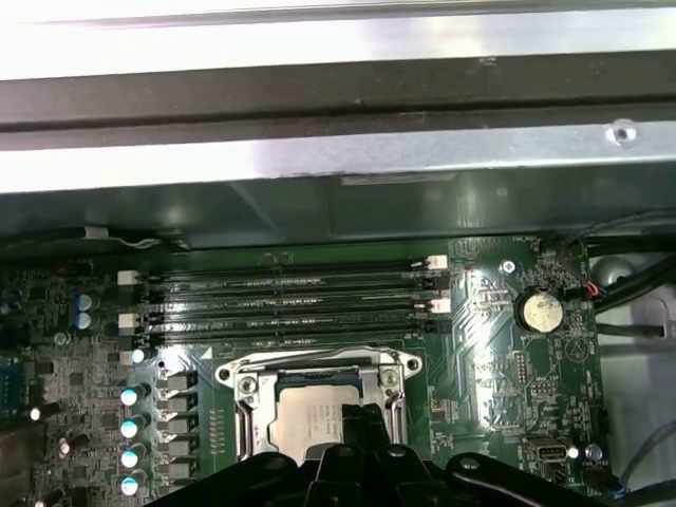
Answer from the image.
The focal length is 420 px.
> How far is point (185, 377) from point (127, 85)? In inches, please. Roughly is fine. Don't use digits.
seven inches
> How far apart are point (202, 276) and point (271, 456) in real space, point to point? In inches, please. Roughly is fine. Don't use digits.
five inches
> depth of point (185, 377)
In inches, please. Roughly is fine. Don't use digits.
eight inches
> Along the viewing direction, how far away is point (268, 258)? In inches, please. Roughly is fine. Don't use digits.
eight inches
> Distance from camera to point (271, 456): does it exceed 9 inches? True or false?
false
